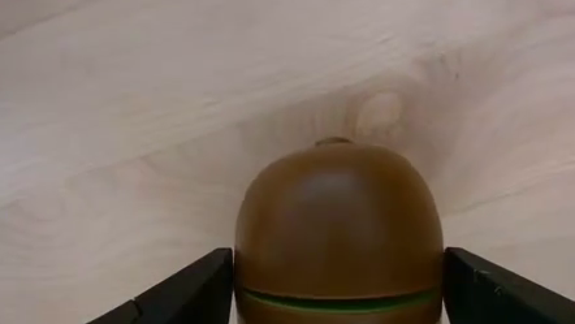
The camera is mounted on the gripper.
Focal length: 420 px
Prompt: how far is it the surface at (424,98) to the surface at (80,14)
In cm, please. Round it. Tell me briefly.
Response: Around 10 cm, point to point.

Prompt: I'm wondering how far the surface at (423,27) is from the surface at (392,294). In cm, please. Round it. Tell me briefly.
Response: Best guess: 7 cm.

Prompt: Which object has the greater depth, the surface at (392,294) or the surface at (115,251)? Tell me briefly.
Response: That would be the surface at (115,251).

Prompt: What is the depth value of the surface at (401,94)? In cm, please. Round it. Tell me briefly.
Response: Its depth is about 12 cm.

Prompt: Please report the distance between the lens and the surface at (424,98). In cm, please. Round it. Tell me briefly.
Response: I'd say 12 cm.

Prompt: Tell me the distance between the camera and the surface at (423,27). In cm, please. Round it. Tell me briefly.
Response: Roughly 12 cm from the viewpoint.

